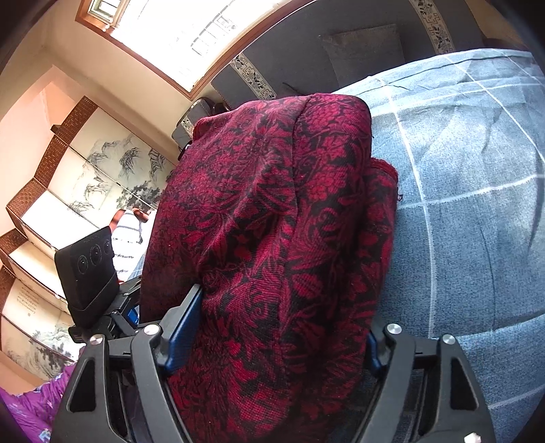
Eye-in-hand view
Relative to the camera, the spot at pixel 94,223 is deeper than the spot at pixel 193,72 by 0.21 metres.
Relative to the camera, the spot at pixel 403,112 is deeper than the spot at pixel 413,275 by 0.07 metres.
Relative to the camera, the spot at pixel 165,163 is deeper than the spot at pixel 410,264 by 1.92 metres.
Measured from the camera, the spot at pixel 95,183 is 1.55 metres away.
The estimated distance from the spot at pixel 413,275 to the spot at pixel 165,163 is 2.39 metres.
